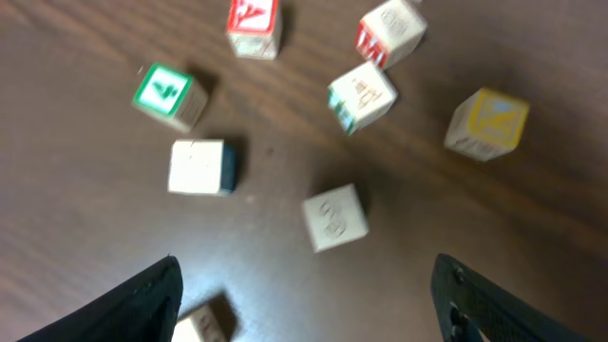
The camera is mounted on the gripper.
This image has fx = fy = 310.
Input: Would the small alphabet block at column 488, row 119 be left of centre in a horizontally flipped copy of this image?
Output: yes
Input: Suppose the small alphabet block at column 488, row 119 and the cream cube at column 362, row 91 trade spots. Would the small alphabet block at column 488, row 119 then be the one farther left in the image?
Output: yes
